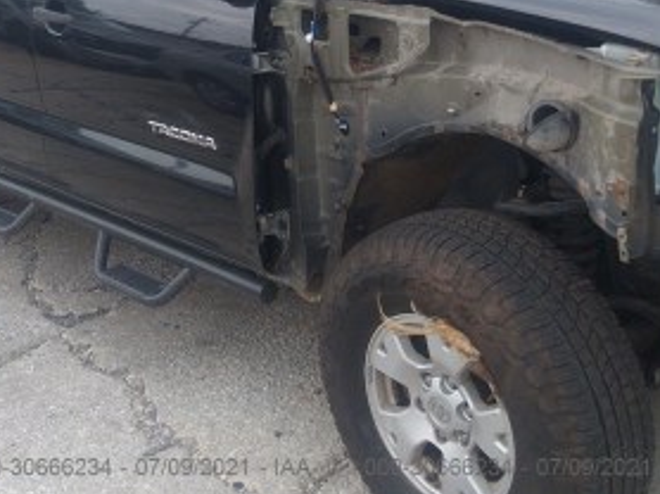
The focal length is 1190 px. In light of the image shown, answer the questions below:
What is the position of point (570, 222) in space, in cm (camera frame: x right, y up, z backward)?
(60, 6, -296)

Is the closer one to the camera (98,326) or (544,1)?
(544,1)

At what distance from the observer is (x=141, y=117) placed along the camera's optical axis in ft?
12.0

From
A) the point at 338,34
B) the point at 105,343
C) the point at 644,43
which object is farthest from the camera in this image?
the point at 105,343

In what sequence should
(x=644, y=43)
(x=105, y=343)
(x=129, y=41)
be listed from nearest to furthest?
1. (x=644, y=43)
2. (x=129, y=41)
3. (x=105, y=343)

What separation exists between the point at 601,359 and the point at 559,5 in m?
0.78

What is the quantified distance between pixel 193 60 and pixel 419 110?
2.62ft

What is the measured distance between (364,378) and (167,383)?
3.98 feet

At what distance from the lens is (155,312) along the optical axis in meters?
4.69

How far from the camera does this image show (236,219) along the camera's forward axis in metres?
3.43

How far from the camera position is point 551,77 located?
2.55 meters

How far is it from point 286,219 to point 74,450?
106cm

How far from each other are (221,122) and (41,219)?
2.66m

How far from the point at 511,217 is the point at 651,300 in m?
0.39

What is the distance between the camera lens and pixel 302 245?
3335 mm

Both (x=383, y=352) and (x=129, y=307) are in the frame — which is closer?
(x=383, y=352)

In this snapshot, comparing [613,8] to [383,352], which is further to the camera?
[383,352]

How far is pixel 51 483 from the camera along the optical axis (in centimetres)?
361

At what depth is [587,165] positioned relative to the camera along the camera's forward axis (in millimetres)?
2499

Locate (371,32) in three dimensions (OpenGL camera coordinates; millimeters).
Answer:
(104, 536, -2939)

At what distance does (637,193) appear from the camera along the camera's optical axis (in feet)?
7.91

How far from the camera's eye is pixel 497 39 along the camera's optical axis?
2659mm

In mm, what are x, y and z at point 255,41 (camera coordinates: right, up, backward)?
(-200, 551, -3166)
